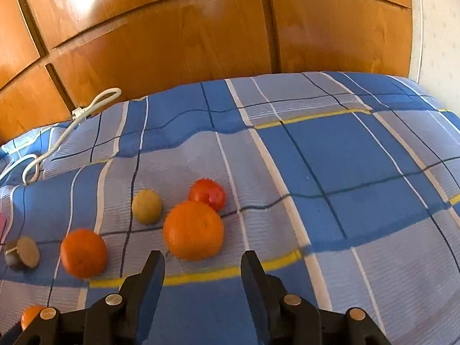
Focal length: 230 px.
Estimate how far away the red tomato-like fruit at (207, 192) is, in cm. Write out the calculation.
Real size ≈ 2.7 cm
Endpoints: (191, 185), (226, 201)
Apparent size = √((226 - 191)² + (201 - 185)²) = 38 px
Distance = focal length · real size / apparent size = 230 · 2.7 / 38 = 16.3 cm
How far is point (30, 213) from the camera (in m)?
0.23
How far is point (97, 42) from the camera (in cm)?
28.4
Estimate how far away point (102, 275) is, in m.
0.16
